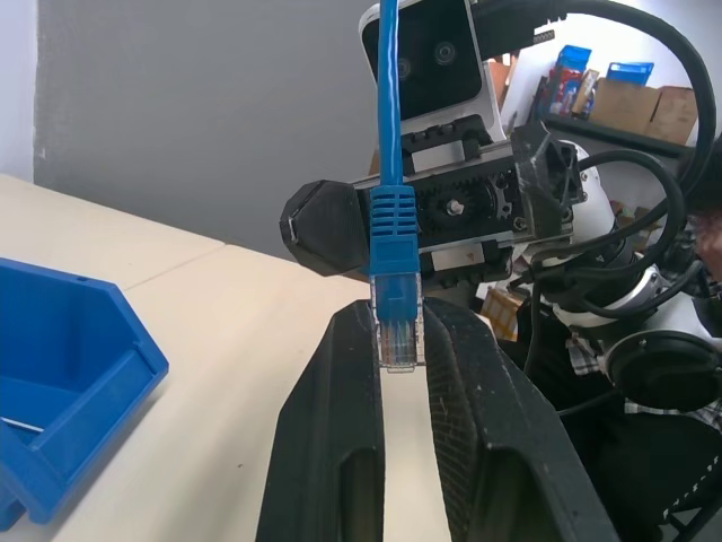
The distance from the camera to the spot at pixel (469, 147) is 0.160 metres.
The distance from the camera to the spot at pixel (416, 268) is 0.099 metres.
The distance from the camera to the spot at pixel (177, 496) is 0.264 metres.
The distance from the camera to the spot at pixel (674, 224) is 0.202 metres.
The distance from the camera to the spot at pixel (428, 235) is 0.165 metres.
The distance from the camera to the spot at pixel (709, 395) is 0.298 metres.
